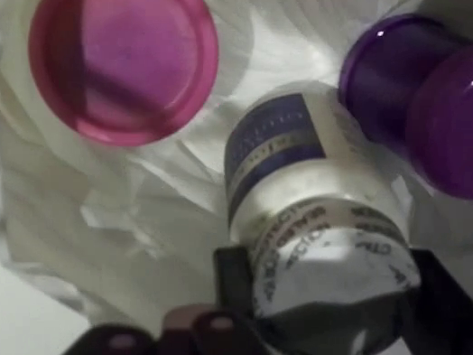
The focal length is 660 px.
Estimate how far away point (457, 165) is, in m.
0.192
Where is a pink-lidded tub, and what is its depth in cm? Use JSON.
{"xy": [124, 50], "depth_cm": 17.8}
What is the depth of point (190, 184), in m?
0.241
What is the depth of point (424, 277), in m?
0.150
